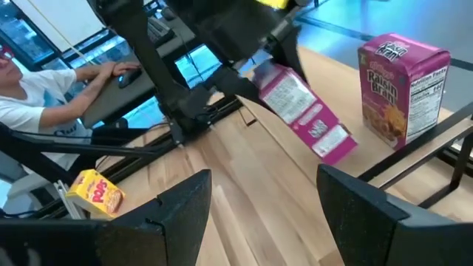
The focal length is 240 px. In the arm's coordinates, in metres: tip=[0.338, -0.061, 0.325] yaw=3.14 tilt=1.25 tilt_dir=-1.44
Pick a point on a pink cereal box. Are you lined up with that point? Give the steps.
Pink cereal box: pixel (288, 95)
Where the gripper would land if it went straight down: below the image
Gap right in the image ≈ 0.019 m
Gap up in the image ≈ 0.140 m
Image right, in the arm's axes = (cos(yaw), sin(yaw)) = (cos(3.14), sin(3.14)) = (-1.000, 0.002)
Image up, in the arm's axes = (-sin(yaw), cos(yaw)) = (-0.002, -1.000)
Move = gap right × image right + gap up × image up = 0.019 × (-1.000, 0.002) + 0.140 × (-0.002, -1.000) = (-0.019, -0.140) m
Goal = tip + move = (0.338, -0.061) + (-0.019, -0.140) = (0.319, -0.201) m
Length of the move = √((-0.019)² + (-0.140)²) = 0.141 m
Lined up (within 0.02 m)? 0.141 ≥ 0.02, so no
